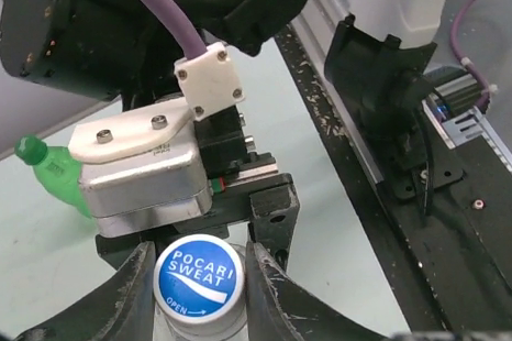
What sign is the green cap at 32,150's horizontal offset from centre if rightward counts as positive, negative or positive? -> negative
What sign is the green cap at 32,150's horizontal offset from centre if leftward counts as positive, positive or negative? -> positive
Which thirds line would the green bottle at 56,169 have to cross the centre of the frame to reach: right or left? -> right
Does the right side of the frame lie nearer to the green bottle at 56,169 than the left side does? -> no
